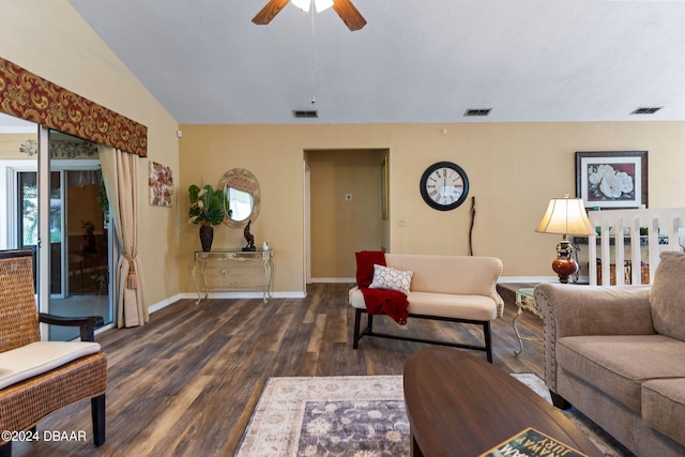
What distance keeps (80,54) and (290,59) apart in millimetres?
2050

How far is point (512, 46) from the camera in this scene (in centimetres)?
324

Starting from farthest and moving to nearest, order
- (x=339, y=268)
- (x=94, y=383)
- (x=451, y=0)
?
(x=339, y=268), (x=451, y=0), (x=94, y=383)

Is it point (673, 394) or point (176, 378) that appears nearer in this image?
point (673, 394)

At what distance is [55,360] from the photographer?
1.38m

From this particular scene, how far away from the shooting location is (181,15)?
9.47ft

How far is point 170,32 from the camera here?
121 inches

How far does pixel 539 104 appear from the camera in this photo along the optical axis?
4.18 meters

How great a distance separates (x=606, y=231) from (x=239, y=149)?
4.71 m

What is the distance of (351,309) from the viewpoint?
400 centimetres

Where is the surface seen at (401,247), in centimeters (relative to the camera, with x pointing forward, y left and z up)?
(465, -93, -30)

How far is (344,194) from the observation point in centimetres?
584

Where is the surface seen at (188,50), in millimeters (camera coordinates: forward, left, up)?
(3287, 1696, 1962)

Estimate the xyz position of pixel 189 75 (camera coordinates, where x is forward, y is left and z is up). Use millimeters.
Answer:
(3631, 1861, 1867)

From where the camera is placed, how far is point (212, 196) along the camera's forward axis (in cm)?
431

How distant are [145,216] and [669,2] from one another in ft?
20.0

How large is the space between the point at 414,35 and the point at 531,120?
102 inches

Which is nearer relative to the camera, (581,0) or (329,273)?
(581,0)

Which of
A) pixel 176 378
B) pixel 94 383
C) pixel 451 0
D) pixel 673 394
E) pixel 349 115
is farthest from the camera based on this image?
pixel 349 115

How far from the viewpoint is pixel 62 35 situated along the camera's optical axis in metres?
2.75

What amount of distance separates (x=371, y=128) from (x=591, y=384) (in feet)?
13.0

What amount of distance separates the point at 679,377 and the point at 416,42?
3342mm

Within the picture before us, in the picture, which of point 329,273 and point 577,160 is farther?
point 329,273
